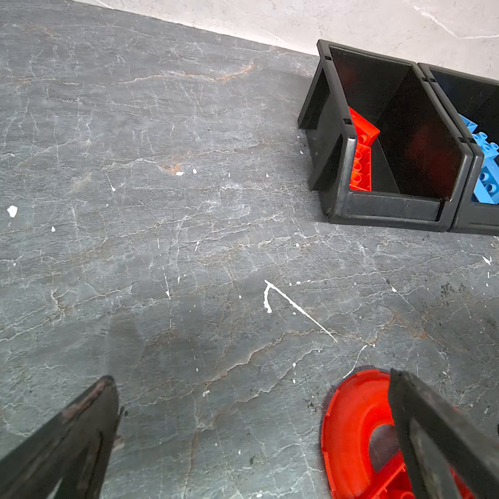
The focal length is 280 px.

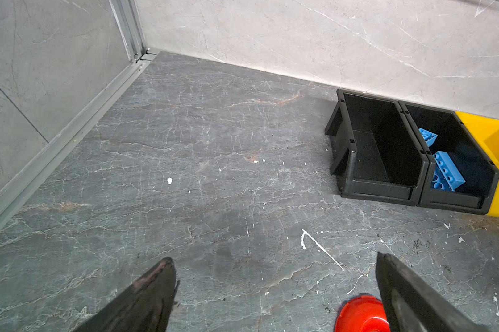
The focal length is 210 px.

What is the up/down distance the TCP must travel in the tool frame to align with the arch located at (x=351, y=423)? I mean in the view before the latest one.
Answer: 9.1 cm down.
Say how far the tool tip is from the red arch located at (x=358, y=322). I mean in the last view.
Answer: 19.8 cm.
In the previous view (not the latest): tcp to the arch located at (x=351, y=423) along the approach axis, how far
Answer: 4.7 cm.
